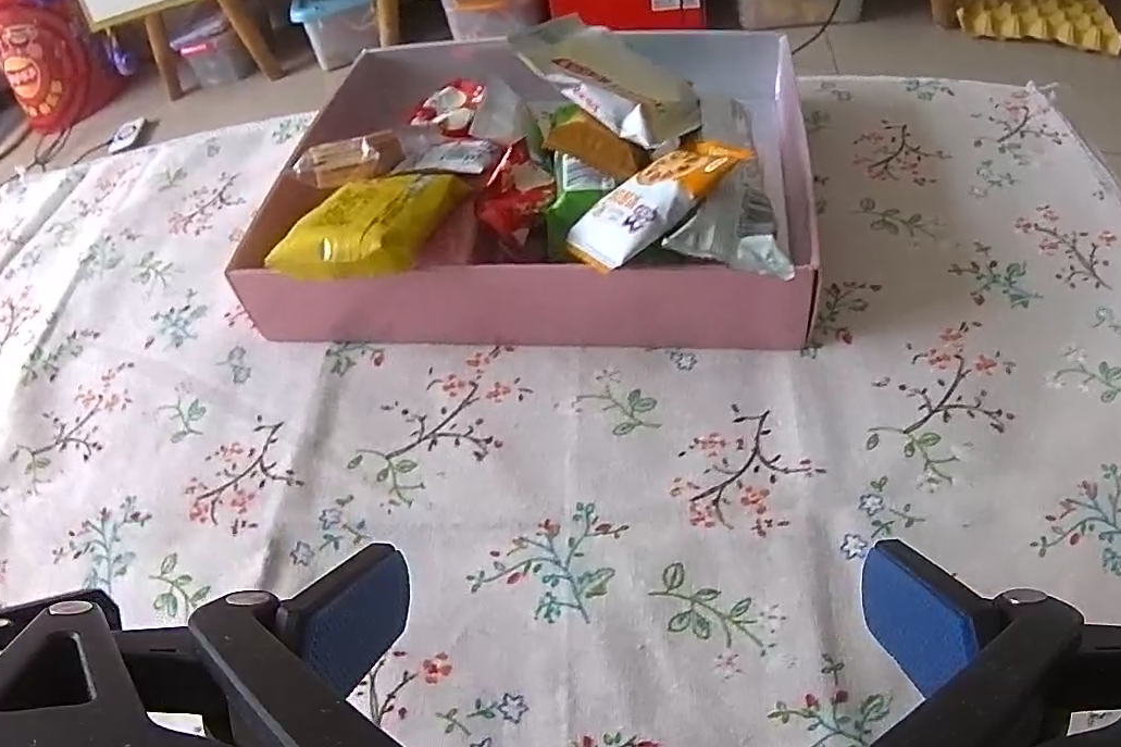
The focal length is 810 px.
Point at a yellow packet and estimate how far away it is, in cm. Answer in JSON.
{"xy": [663, 194], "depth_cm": 29.5}
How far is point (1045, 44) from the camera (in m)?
1.089
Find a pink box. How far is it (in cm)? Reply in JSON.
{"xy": [669, 307], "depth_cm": 31.4}
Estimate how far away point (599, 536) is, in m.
0.277
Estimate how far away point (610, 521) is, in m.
0.281
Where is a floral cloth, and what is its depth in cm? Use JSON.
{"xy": [633, 537], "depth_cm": 27.6}
